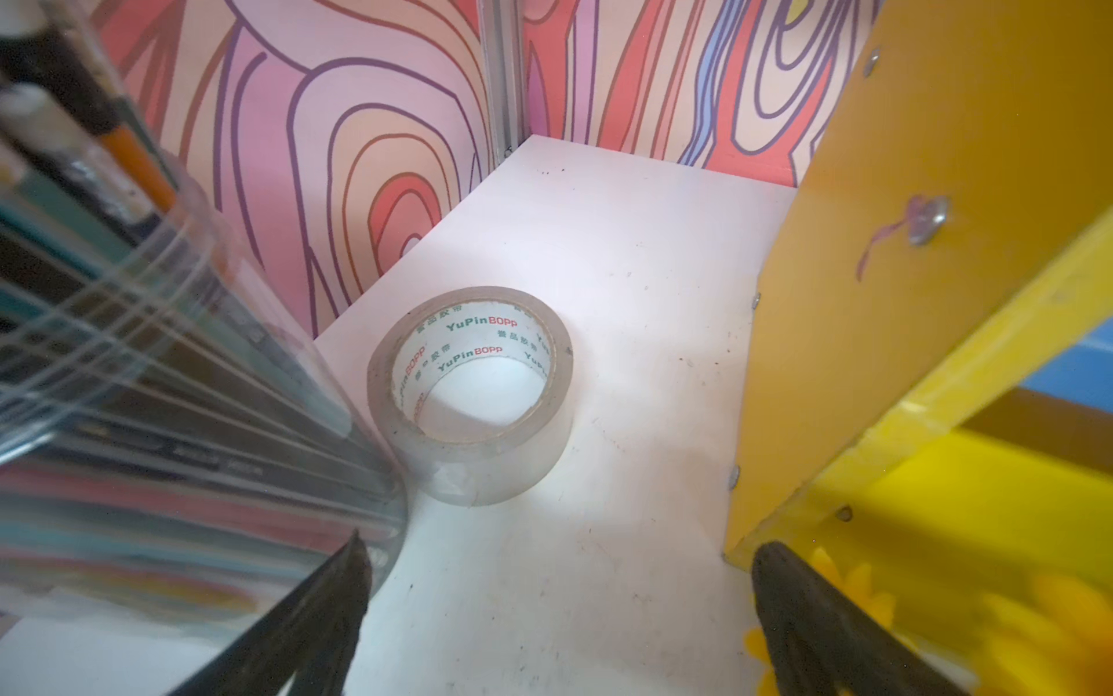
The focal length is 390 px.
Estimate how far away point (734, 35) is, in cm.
35.1
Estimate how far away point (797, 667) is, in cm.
8.0
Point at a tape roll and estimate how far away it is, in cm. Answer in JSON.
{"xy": [469, 325], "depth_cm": 22.2}
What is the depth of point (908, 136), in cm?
11.3
